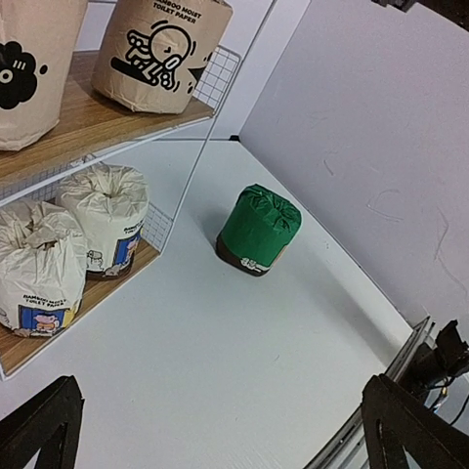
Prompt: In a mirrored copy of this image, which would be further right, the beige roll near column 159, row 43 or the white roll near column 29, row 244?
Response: the white roll

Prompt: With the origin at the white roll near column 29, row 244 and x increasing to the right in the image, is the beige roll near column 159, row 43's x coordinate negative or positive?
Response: positive

